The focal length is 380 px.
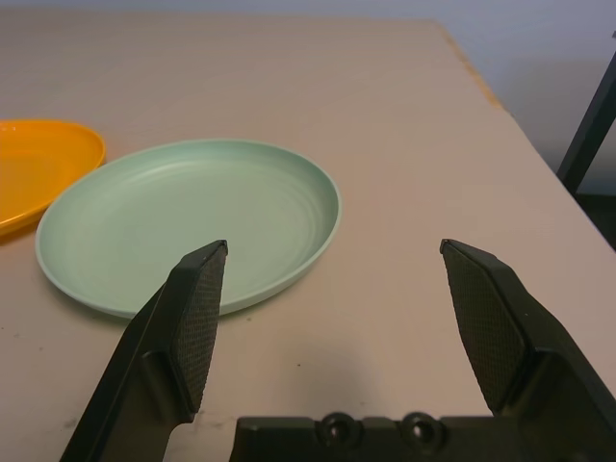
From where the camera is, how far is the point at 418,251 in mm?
250

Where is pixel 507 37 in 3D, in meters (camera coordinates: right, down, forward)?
(0.417, -0.395, 0.764)

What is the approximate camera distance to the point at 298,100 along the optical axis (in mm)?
438

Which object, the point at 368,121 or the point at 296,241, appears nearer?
the point at 296,241

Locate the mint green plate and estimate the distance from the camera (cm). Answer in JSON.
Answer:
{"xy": [188, 221], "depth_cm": 26.5}

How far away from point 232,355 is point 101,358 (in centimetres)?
6.5

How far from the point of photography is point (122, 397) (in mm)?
68

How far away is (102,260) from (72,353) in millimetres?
63

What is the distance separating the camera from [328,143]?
1.178 feet

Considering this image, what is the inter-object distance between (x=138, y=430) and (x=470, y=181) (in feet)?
1.00

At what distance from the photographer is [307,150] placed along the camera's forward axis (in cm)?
35.0

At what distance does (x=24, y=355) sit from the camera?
7.41 inches

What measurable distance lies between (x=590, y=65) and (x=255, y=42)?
0.71 metres

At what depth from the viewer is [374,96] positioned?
1.464ft

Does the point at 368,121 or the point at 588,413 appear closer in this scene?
the point at 588,413

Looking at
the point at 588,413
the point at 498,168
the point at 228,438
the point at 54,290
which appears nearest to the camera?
the point at 588,413

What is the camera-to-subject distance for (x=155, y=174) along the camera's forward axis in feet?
1.01

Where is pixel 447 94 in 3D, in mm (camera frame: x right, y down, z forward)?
(174, -164, 454)
